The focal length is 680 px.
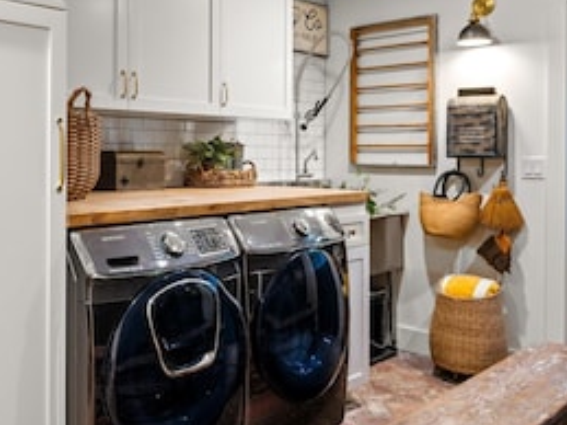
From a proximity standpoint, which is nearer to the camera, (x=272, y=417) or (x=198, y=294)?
(x=198, y=294)

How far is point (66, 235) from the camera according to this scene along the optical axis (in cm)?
204

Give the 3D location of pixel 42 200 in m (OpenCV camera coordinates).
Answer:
(-0.73, -0.04, 1.97)

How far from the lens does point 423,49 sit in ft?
14.1

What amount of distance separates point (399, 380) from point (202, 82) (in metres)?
1.96

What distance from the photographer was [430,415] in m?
2.02

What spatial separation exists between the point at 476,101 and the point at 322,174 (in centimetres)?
119

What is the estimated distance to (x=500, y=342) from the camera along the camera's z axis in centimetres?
383

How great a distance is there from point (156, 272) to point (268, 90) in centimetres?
172

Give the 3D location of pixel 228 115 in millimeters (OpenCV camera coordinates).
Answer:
(-286, -486, 3394)

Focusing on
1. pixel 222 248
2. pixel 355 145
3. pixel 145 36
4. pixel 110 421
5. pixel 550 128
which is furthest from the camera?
pixel 355 145

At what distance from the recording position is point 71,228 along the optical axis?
2.06 metres

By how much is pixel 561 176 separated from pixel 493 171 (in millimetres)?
369

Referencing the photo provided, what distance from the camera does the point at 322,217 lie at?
301 cm

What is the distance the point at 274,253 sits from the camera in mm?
2640

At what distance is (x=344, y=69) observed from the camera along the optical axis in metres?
4.65

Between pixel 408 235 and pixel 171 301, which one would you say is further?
pixel 408 235

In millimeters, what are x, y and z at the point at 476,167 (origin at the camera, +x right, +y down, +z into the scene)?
(1094, -260, 4134)

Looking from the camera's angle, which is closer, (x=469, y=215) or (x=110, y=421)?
(x=110, y=421)

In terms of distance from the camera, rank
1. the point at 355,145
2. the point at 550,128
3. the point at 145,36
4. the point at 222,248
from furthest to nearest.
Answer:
the point at 355,145, the point at 550,128, the point at 145,36, the point at 222,248

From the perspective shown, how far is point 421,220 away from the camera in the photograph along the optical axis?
415cm

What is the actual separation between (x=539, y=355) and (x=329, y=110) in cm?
249

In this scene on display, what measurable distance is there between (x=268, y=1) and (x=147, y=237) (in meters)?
1.85
